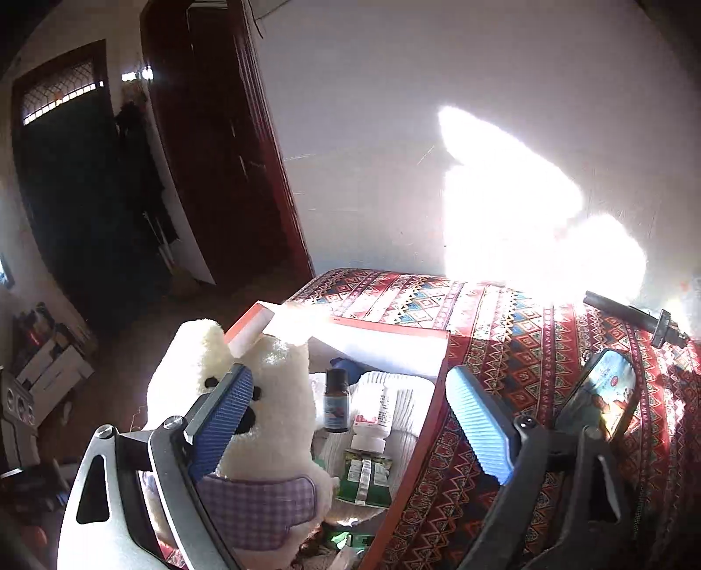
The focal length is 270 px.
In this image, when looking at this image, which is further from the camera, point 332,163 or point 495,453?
point 332,163

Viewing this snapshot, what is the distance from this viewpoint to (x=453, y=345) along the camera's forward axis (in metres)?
0.456

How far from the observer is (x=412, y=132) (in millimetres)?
560

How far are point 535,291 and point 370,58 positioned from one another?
2.271ft

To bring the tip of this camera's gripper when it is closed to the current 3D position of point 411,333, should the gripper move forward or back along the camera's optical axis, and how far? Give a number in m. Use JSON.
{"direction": "forward", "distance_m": 0.204}

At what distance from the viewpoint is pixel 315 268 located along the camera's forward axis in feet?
3.373

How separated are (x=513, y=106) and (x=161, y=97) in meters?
1.687

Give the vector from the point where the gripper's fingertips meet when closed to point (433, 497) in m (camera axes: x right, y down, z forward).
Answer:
(0.108, 0.224, 0.120)

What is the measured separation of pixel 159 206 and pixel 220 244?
23.40 inches

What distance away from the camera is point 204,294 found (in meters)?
1.766

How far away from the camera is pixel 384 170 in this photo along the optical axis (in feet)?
2.166

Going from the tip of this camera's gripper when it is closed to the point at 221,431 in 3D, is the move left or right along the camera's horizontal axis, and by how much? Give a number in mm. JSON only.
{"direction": "left", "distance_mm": 50}

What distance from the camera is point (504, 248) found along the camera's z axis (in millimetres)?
603

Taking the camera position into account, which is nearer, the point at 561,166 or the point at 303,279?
the point at 561,166

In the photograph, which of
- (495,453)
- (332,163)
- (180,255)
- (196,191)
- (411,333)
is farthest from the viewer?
(180,255)

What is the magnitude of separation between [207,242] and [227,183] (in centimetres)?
41.5

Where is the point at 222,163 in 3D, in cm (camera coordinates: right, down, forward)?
(-80.2, -81.7, 147.5)

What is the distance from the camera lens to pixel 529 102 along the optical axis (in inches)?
14.48

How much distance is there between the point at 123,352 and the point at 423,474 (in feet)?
6.484

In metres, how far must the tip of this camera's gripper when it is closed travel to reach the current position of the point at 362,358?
0.277

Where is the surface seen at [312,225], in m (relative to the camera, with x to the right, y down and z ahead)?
(-0.117, -0.220, 0.906)

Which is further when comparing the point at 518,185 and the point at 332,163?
the point at 332,163

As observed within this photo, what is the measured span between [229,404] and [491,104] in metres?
0.668

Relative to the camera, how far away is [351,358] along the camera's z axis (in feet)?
1.348

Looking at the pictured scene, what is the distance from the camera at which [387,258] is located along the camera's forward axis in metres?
0.820

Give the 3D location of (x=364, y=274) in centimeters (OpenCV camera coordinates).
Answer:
(4.9, -3.9, 71.9)

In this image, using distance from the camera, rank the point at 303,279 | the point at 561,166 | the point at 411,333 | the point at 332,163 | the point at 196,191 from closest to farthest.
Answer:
the point at 411,333
the point at 561,166
the point at 332,163
the point at 303,279
the point at 196,191
